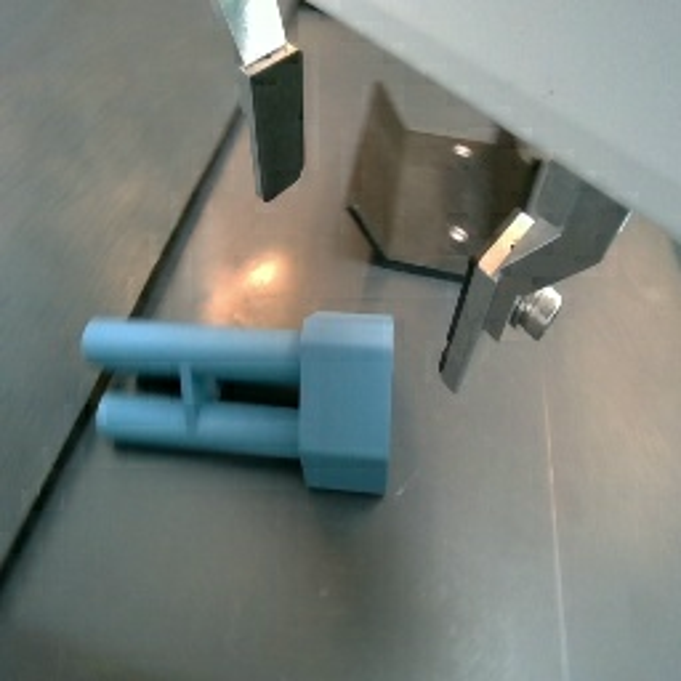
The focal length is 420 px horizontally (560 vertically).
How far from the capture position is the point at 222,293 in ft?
0.90

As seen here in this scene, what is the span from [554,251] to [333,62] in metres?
0.39

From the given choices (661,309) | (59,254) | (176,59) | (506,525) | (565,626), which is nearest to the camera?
(565,626)

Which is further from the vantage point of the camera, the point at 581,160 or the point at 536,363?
the point at 536,363

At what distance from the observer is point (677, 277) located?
28.0 centimetres

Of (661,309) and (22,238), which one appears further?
(661,309)

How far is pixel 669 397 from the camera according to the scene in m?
0.24

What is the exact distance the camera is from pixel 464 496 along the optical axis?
0.21 meters

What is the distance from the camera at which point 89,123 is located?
0.26m

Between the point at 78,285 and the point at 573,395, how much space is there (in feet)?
0.95

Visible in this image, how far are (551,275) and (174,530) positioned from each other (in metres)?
0.19

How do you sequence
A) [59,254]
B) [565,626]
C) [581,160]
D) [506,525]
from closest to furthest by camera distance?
[581,160] → [565,626] → [506,525] → [59,254]

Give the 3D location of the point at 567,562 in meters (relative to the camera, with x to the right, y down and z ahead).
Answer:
(0.112, 0.078, 0.196)

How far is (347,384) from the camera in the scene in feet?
0.60

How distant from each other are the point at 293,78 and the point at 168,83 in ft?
0.72

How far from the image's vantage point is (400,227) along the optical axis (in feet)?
0.97

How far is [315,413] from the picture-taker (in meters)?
0.18

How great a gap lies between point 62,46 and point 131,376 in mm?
168

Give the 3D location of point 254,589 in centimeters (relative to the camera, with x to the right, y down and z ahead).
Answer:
(-3.6, 8.5, 19.1)

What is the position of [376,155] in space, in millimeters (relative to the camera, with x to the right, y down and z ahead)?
(32, -101, 298)

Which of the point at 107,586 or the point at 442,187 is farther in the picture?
the point at 442,187

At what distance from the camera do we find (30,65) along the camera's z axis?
0.25m

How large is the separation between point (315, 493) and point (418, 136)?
24.3 centimetres
